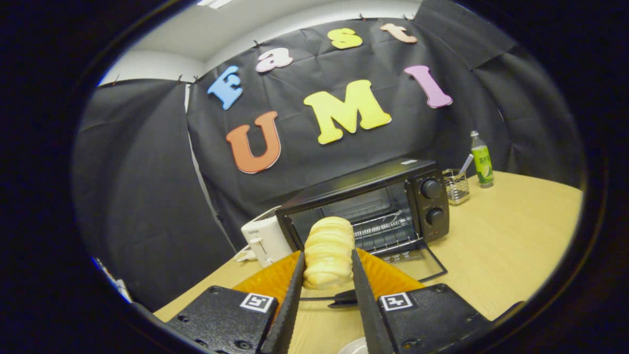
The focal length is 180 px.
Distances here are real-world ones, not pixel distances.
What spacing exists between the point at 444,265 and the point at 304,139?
0.716 m

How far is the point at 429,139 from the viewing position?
0.610m

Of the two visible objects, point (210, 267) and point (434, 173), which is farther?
point (210, 267)

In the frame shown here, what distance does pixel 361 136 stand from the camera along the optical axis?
695 mm

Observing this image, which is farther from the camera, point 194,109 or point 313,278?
point 194,109

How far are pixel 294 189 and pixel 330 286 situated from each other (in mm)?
648

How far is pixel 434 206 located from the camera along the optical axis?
237 mm

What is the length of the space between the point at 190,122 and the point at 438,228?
4.432 feet

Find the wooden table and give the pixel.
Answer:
[518, 237]

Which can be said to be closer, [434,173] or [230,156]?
[434,173]

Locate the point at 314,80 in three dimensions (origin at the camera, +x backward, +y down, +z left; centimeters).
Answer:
(-78.8, -57.8, 1.0)

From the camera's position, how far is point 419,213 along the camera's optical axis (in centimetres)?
24.6

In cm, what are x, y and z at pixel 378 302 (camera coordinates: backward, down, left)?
(-5.7, 6.6, -2.8)

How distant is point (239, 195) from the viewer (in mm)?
814

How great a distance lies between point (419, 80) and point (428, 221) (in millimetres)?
799

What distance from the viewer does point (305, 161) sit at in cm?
74.9

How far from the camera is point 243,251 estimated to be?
519 millimetres

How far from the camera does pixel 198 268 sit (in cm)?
61.2

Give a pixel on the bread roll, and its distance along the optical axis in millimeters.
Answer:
(328,252), 125 millimeters
